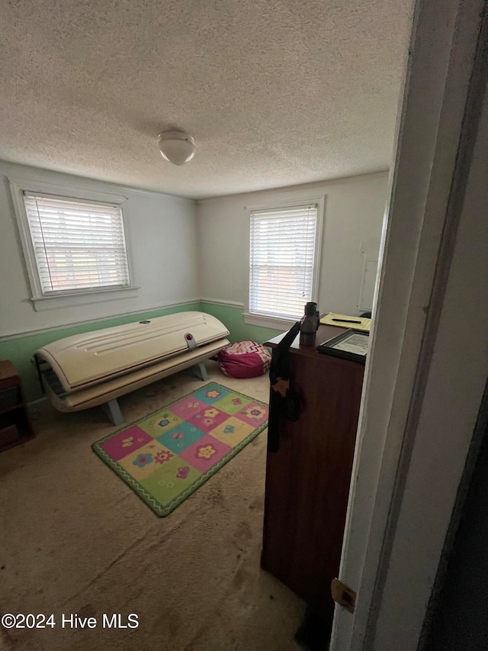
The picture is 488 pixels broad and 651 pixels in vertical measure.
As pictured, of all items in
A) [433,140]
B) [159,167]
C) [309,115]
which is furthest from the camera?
[159,167]

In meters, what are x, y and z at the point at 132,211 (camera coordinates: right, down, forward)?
(-1.38, -1.40, 3.21)

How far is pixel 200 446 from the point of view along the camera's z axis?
2123 millimetres

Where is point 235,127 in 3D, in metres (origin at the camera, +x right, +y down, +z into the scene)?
(-0.05, -1.23, 1.61)

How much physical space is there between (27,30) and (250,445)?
2.52 metres

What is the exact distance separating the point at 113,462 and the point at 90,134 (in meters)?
2.30

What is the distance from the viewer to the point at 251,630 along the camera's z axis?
111 centimetres

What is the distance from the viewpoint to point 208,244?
13.0ft

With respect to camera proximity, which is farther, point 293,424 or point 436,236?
point 293,424

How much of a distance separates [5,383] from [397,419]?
2664 millimetres

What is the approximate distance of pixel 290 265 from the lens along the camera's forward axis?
329 centimetres

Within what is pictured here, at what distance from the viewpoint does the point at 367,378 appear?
431mm

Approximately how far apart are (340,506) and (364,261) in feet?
7.95

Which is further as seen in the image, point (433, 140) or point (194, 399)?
point (194, 399)

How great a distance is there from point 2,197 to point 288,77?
2597 millimetres

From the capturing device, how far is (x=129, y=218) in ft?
10.5

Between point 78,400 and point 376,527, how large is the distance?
2320mm

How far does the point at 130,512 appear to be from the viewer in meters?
1.61

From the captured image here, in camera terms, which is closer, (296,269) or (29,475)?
(29,475)

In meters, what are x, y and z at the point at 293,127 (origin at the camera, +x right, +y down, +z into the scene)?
(0.30, -1.22, 1.61)

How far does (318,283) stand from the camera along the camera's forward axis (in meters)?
3.10

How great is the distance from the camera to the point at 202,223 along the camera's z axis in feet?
12.9

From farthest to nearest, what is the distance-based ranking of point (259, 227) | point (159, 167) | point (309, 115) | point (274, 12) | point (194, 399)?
point (259, 227), point (194, 399), point (159, 167), point (309, 115), point (274, 12)
